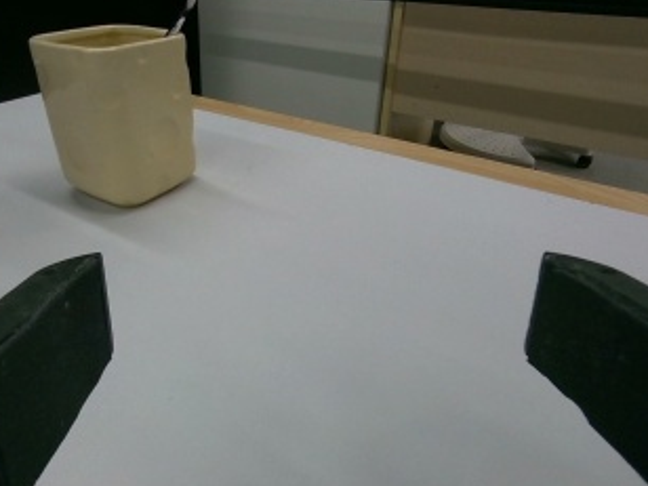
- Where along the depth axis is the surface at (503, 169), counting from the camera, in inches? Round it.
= 18
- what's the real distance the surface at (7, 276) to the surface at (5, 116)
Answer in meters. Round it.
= 0.33
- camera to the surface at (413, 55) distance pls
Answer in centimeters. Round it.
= 141
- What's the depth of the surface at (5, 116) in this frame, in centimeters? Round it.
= 47
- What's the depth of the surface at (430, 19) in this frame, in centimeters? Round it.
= 133
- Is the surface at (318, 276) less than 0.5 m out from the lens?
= yes
